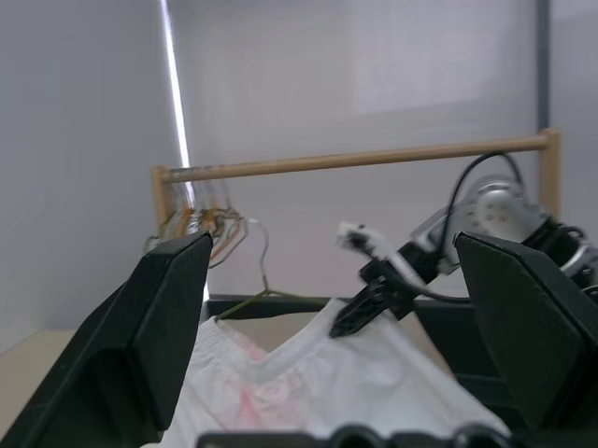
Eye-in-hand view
Input: Find the distance between point (173, 295) and point (559, 331). Use cm.
Output: 7.2 cm.
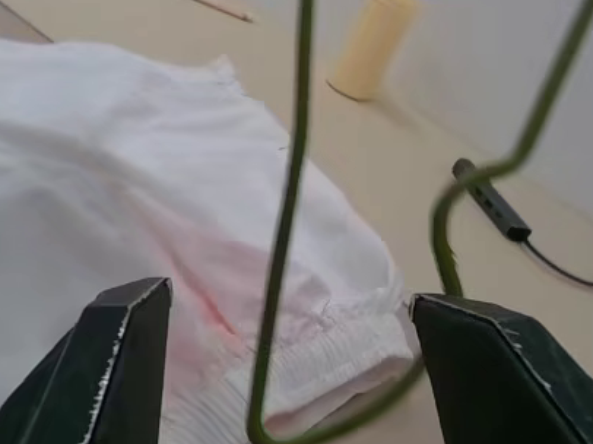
Input: Find the distance between point (60, 381) and point (247, 86). Use cm.
Output: 47.2 cm.
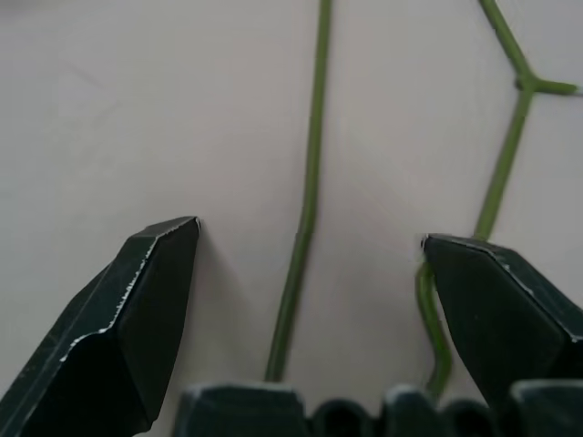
Input: Find the distance between point (304, 286) and point (321, 67). Use cm.
Output: 7.4 cm.
